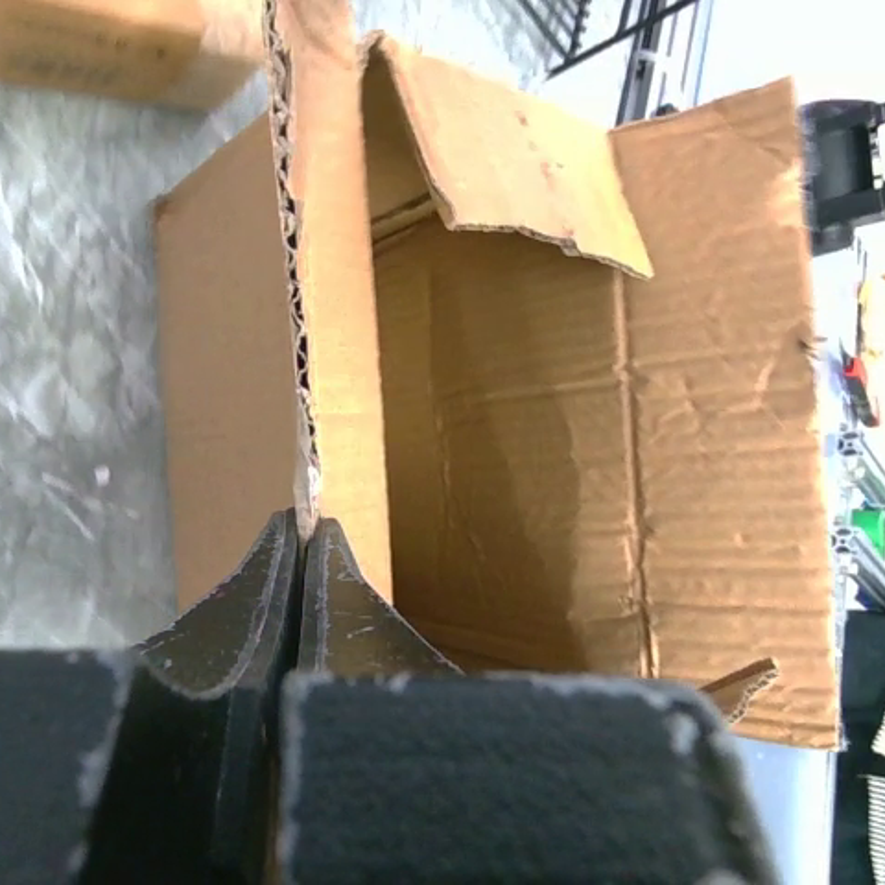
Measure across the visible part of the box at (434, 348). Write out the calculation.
Physical size ~ 22.6 cm
Endpoints: (160, 298), (816, 418)
Size in pixels = sqrt((816 - 160)**2 + (418 - 298)**2) = 667 px
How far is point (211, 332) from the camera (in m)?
0.246
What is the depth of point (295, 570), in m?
0.113
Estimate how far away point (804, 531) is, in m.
0.218
